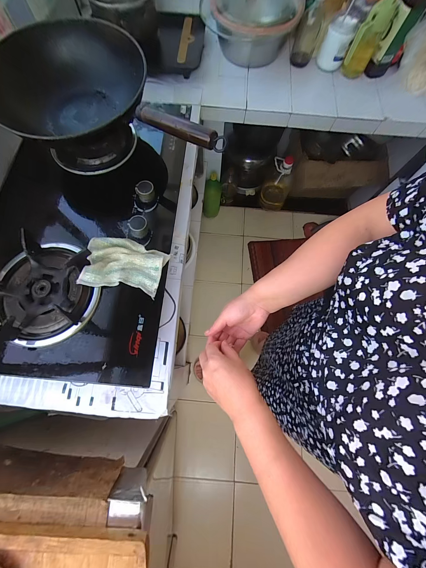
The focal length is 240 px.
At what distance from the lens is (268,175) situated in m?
1.35

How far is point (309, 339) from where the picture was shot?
0.41m

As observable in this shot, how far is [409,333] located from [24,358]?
0.57m

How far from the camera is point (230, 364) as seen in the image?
0.36 m

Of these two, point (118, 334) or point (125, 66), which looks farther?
point (125, 66)

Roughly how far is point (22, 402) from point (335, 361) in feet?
1.95

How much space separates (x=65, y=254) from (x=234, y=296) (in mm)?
1016

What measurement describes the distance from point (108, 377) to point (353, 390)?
38.5cm

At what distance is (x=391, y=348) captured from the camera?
0.24 m

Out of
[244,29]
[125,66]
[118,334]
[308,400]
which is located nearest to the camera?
[308,400]

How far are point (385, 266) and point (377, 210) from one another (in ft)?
0.35

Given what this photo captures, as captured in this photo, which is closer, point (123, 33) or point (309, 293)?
point (309, 293)

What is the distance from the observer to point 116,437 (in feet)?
2.55

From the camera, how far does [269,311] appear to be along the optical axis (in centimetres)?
42.1

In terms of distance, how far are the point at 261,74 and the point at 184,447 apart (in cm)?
154.2

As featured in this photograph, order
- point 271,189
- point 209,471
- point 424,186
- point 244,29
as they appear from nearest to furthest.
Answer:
point 424,186 → point 244,29 → point 209,471 → point 271,189

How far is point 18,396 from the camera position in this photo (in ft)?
1.61

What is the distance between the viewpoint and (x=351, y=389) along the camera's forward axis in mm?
254

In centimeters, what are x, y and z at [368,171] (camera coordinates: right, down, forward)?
(75.0, -54.6, 114.4)

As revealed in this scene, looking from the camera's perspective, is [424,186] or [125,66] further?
[125,66]

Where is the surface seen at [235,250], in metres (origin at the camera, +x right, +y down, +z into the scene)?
(0.135, -0.204, 1.420)

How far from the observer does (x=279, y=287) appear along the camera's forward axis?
0.40 m

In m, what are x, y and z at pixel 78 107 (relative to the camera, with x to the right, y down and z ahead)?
(-0.330, -0.434, 0.558)
